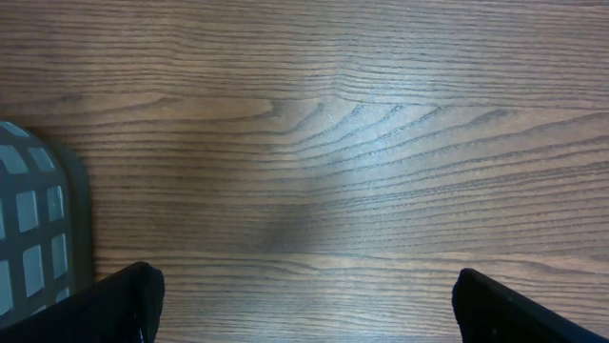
How far does the point at (524, 169) sit from the point at (148, 328) in mm? Tell me briefly. Just about 283mm.
I want to know how far the point at (148, 328) is from the camera. Report lengths in mm. Tell me briefly. Looks like 91mm.
What's the depth to the point at (302, 200) in mm? Tell me briefly. 250mm or so.
What distance is the point at (481, 233) from the camera at in mm? Tell me briefly. About 257mm from the camera.
